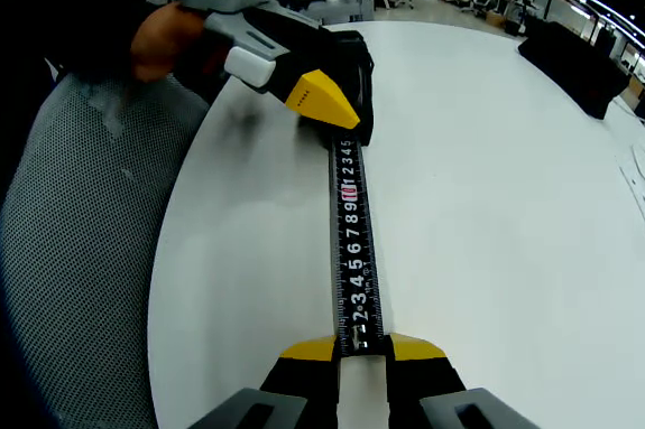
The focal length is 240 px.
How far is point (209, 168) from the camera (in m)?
0.195
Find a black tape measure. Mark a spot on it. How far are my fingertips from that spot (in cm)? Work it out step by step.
Where the fingertips would meet: pixel (362, 334), depth ≈ 12.5 cm
Black tape measure: pixel (360, 325), depth ≈ 11.6 cm
Forward = object depth − fingertip depth = 11.6 − 12.5 = -0.9 cm
Right of the fingertips ≈ -0.2 cm
Down from the fingertips ≈ -1.0 cm
Total distance = √(forward² + right² + down²) = √((-0.9)² + (-0.2)² + (-1.0)²) = 1.4 cm
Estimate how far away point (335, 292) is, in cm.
13.8
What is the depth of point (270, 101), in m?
0.237
